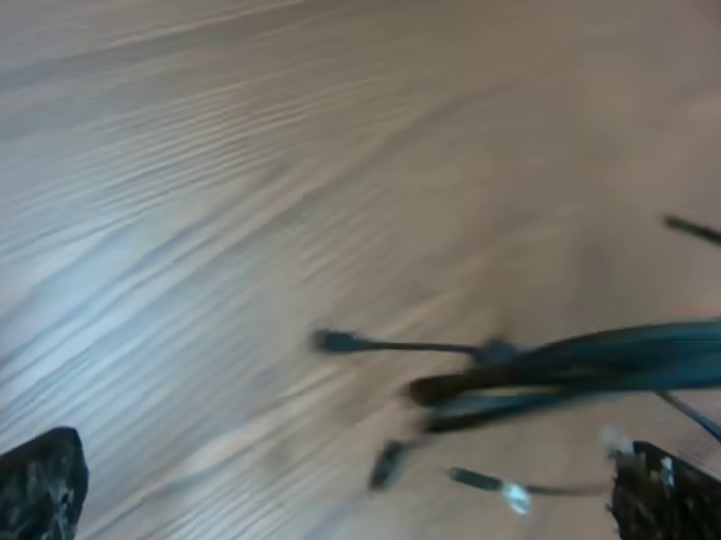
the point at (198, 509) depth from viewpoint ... 27.0 centimetres.
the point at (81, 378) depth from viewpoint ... 25.5 centimetres.
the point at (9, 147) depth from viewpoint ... 25.9 centimetres.
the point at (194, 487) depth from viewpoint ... 27.1 centimetres.
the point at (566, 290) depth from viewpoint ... 45.9 centimetres.
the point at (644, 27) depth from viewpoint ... 63.7 centimetres.
